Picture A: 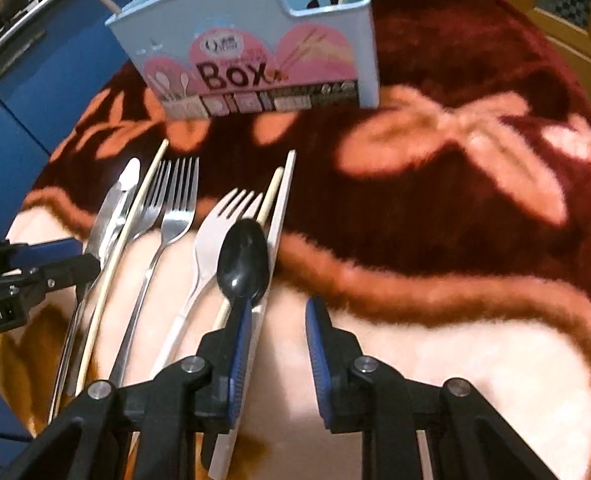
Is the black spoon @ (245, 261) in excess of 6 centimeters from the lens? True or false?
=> True.
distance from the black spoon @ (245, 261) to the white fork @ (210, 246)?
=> Approximately 3.5 centimeters.
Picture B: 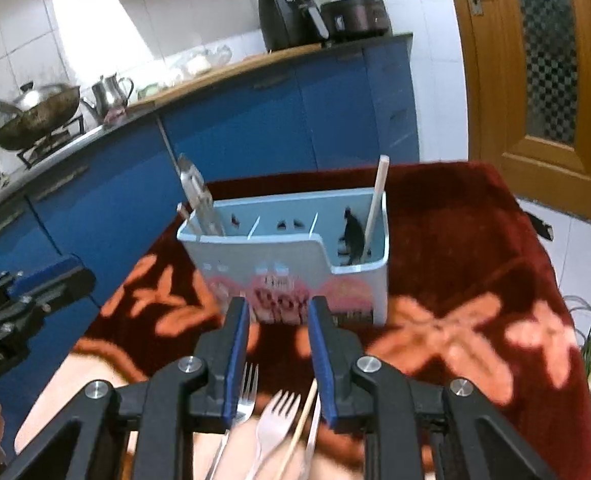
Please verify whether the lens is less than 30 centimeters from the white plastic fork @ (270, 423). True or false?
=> True.
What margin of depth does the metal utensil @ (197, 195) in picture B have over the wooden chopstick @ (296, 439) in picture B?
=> It's 10.8 centimeters farther away.
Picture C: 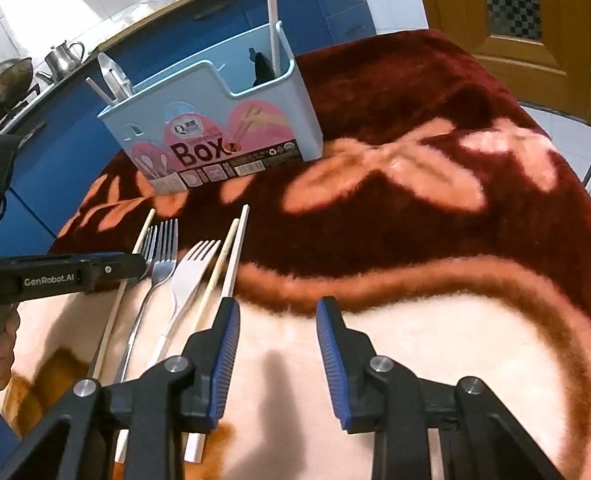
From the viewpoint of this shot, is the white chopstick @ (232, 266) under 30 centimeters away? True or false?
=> True.
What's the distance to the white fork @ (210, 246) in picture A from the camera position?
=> About 15.9 centimeters from the camera.
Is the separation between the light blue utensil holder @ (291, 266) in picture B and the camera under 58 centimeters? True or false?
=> True.
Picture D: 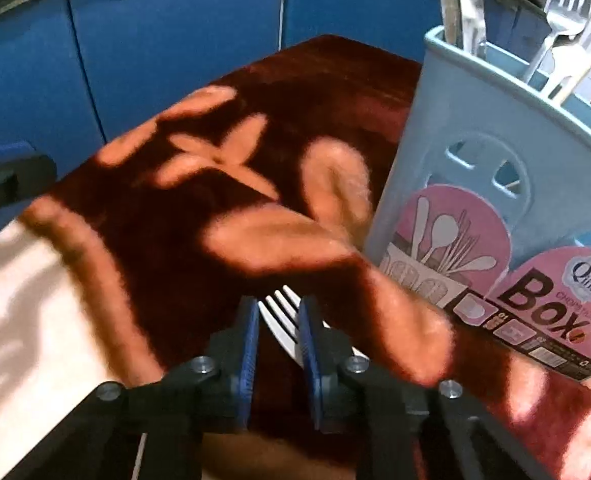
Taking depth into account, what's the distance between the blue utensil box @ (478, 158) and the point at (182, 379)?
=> They're about 11.2 centimeters apart.
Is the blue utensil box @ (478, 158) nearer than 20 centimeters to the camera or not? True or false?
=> True.
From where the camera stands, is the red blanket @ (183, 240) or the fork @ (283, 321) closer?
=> It's the fork.
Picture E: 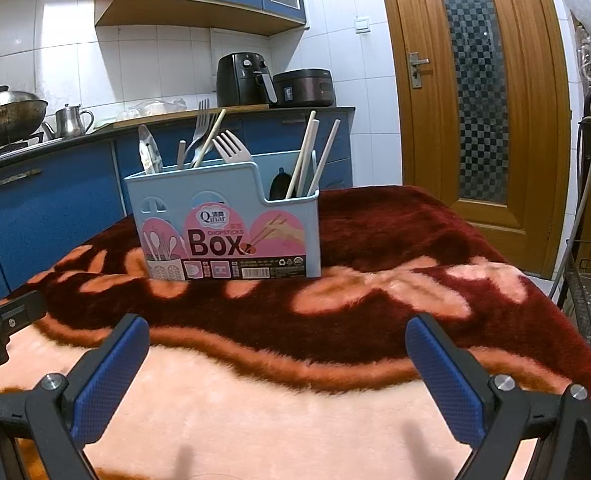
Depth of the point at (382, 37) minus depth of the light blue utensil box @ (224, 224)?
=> The point at (382, 37) is farther by 101.1 centimeters.
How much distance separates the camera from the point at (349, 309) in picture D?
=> 13.7 centimeters, roughly.
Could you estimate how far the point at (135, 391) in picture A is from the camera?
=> About 7.2 centimeters from the camera.
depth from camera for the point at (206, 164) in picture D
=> Depth: 19.1 centimeters.
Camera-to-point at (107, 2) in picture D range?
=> About 32.1 centimeters from the camera.
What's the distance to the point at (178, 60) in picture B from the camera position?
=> The depth is 106.2 centimeters.
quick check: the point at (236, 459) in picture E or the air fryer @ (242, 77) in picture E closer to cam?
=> The point at (236, 459) in picture E is closest.
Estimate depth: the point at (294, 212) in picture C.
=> Approximately 21.4 centimeters.
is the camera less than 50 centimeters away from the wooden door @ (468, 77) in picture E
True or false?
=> False.
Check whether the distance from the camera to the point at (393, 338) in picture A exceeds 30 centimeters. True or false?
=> False.
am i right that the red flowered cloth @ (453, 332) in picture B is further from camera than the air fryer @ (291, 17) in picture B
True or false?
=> False.
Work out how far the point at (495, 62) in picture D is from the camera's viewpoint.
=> Looks like 10.5 centimeters.
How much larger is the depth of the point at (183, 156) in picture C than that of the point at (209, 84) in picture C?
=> 5.5 centimeters, approximately.
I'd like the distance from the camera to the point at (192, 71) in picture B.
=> 86.3 centimeters from the camera.
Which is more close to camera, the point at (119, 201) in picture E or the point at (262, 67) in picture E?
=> Looks like the point at (119, 201) in picture E.
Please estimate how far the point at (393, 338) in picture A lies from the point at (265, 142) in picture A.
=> Roughly 14.3 centimeters.
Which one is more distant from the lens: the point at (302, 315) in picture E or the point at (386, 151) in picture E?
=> the point at (386, 151) in picture E
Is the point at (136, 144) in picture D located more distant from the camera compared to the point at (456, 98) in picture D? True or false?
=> True.
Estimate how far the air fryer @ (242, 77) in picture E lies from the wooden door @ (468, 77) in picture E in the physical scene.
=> Around 103.5 centimeters.
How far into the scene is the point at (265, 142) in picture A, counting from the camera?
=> Close to 19.7 centimeters.
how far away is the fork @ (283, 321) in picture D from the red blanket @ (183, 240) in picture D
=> I'd say 6.6 centimeters.
